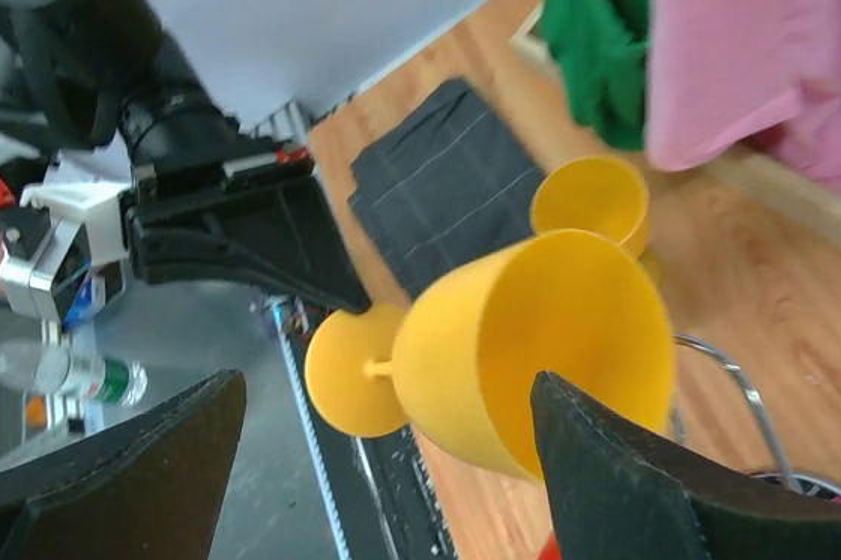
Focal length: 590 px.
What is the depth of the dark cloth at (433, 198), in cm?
67.8
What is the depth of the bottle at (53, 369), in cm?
75.0
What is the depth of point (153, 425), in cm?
10.3
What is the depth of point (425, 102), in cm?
71.4
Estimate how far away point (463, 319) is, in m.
0.185
